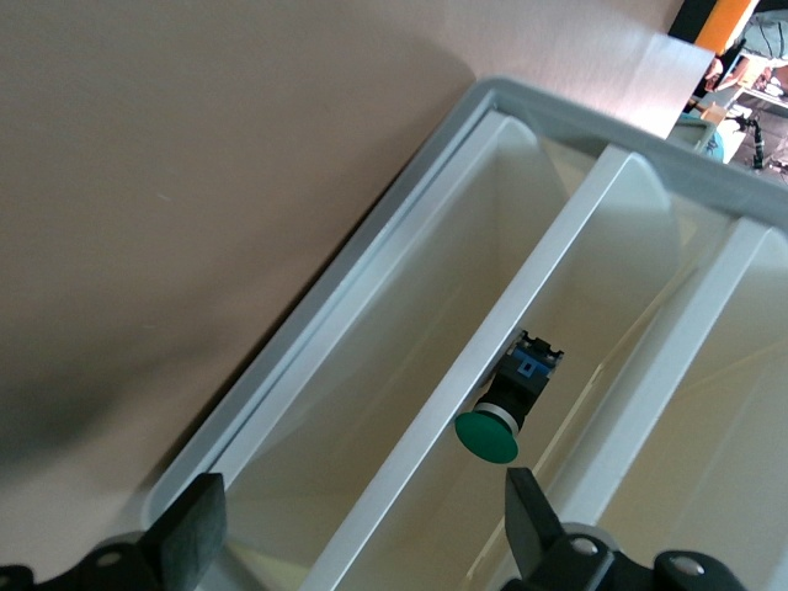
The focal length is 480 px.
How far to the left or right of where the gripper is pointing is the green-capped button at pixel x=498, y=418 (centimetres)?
right: 6.0 centimetres
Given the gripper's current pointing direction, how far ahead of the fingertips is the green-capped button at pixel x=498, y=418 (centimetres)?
~7.1 centimetres
